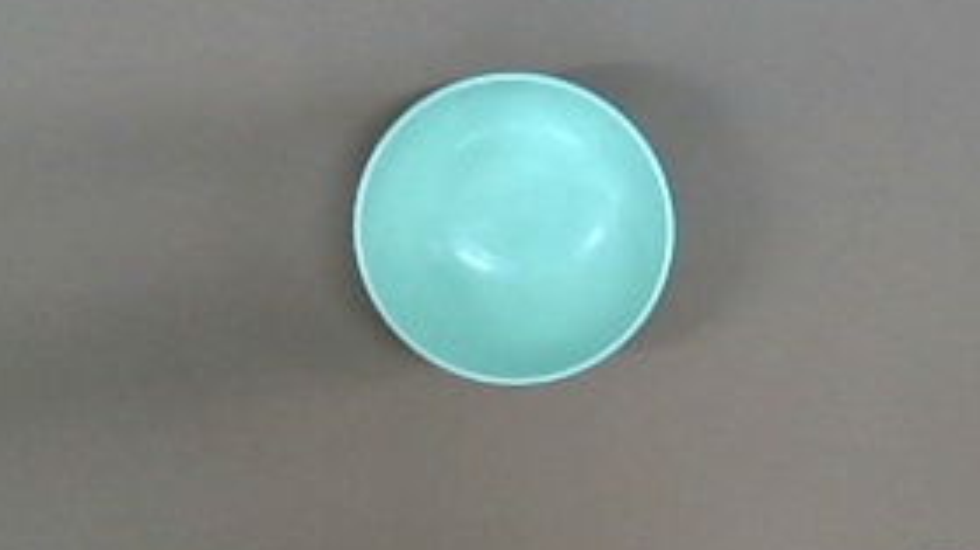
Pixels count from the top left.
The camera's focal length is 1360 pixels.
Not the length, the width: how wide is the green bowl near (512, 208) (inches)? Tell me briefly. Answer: The green bowl near (512, 208) measures 5.4 in across.
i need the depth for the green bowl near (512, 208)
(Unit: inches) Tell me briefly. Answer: Along the camera's viewing axis, the green bowl near (512, 208) is 24.2 in out.
